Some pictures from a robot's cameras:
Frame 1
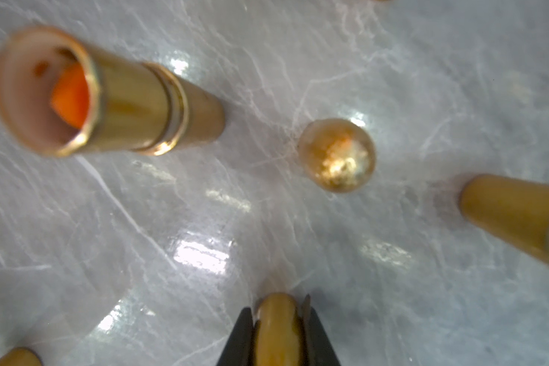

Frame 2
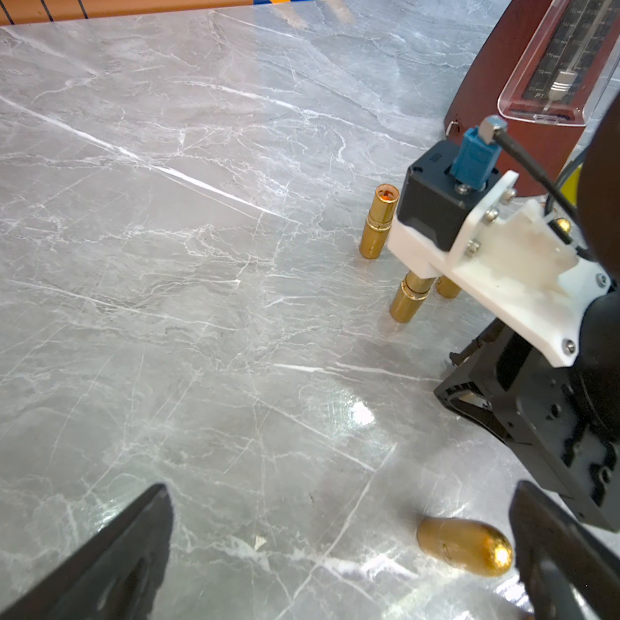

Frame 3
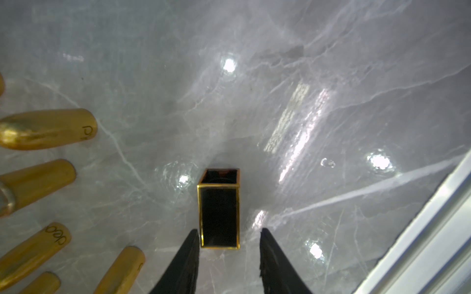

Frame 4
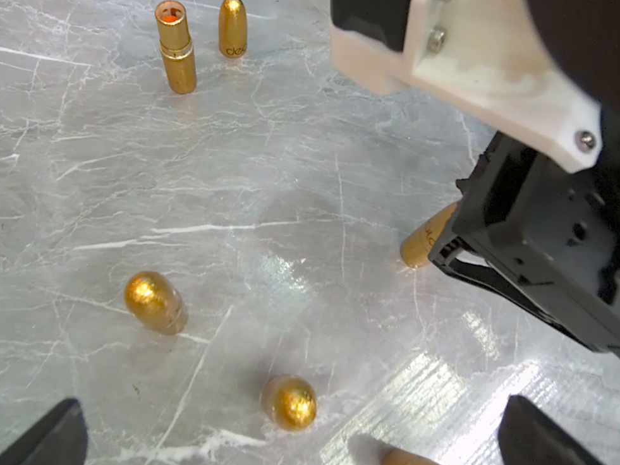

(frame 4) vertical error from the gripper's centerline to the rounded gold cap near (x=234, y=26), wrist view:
Up 4.6 centimetres
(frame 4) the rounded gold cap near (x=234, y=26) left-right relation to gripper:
Left
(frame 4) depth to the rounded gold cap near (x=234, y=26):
27.2 centimetres
